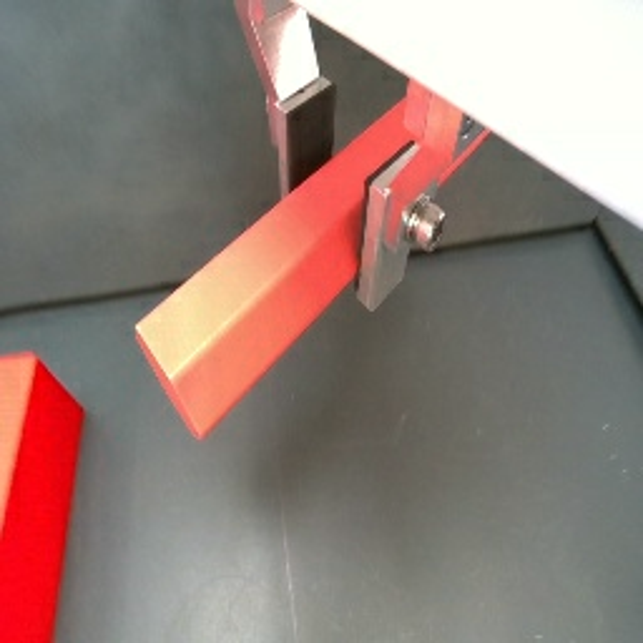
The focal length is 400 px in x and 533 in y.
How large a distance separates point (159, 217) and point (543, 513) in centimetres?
26.1

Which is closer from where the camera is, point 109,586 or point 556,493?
point 109,586

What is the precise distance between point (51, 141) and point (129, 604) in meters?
0.202

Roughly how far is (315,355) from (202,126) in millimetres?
128

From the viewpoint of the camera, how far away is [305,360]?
247 mm

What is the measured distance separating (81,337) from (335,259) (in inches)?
7.64

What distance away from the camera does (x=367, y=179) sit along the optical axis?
5.03 inches

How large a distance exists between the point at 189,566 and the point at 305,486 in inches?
2.60

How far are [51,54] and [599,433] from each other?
1.185ft

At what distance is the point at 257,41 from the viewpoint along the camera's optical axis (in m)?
0.128

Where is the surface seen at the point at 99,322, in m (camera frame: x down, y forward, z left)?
(-0.001, 0.256, 0.141)

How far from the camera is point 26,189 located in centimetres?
23.9

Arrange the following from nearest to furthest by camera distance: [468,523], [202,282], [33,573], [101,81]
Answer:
[202,282] → [33,573] → [468,523] → [101,81]

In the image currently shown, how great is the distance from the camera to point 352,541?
0.204 meters

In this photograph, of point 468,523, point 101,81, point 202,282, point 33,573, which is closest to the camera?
point 202,282

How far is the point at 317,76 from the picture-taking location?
0.145 metres

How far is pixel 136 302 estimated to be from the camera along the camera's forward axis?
10.34 inches

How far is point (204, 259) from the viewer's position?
26.0 cm

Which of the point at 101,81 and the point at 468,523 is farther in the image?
the point at 101,81

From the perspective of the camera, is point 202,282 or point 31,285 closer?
point 202,282

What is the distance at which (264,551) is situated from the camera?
202 millimetres

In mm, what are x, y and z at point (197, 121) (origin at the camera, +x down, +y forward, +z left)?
(-94, 242, 72)

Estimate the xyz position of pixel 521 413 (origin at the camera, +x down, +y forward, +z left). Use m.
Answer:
(0.040, 0.235, -0.125)
